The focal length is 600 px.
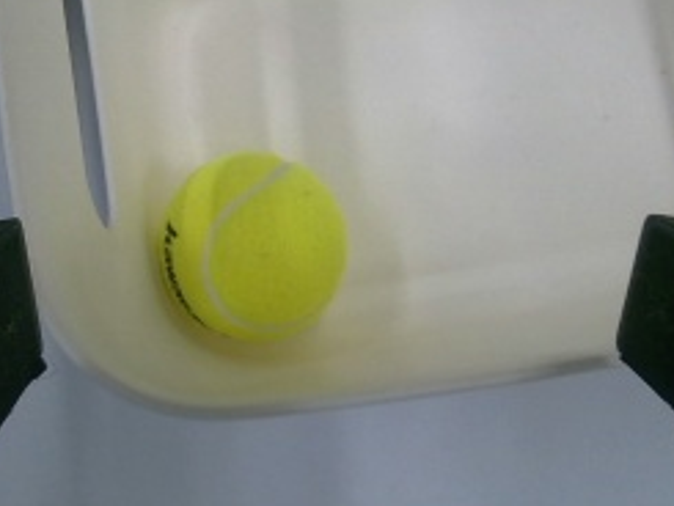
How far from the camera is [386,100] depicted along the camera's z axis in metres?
0.270

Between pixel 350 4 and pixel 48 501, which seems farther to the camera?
pixel 350 4

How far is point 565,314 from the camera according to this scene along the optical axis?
256mm

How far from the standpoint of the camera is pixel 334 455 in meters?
0.246

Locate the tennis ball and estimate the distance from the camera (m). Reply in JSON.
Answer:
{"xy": [254, 246], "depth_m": 0.199}

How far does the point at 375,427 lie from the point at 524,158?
0.133m

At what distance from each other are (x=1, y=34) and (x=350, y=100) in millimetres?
175

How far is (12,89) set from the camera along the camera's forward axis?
0.111 metres

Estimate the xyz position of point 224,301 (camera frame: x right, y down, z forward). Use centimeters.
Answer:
(-3.7, 1.6, 19.5)

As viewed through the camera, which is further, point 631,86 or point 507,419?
point 631,86

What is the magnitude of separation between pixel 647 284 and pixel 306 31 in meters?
0.217

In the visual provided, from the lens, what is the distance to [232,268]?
0.643ft

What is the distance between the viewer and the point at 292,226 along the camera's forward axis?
0.669ft

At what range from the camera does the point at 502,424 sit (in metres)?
0.254

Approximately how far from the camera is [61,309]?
0.092 m

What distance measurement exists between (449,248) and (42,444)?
0.619ft

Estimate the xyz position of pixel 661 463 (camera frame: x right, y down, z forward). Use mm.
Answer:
(132, 87, 257)
